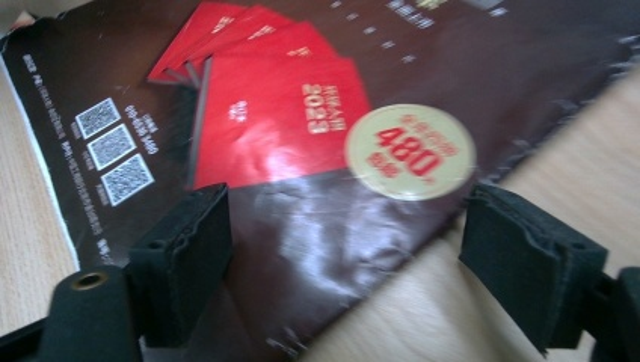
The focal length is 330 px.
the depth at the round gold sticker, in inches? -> 4.6
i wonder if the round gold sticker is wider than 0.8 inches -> Yes.
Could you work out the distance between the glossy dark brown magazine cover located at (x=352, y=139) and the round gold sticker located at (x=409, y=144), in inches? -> 0.8
